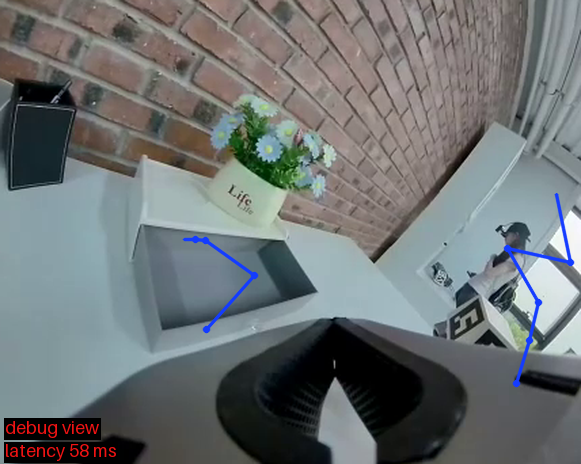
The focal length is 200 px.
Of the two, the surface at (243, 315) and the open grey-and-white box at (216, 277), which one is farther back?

the open grey-and-white box at (216, 277)

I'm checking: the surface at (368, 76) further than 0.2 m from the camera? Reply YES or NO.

YES

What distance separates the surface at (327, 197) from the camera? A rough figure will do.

approx. 0.70 m

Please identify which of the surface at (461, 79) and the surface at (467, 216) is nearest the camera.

the surface at (461, 79)

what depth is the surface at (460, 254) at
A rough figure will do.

approx. 1.47 m

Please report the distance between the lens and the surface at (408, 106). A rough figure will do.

approx. 0.54 m

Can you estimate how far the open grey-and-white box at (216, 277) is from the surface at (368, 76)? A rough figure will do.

approx. 0.57 m

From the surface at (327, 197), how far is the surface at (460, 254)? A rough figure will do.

approx. 1.64 m

